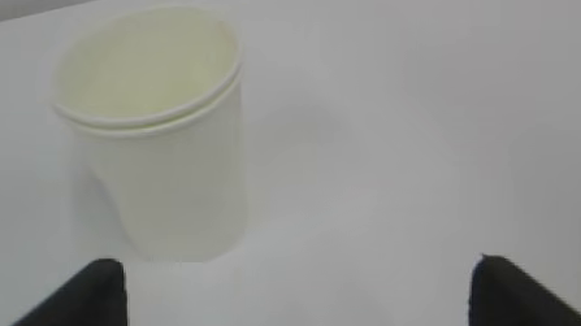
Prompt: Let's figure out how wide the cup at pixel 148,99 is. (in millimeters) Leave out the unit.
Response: 60

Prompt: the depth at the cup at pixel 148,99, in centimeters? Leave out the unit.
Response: 27.3

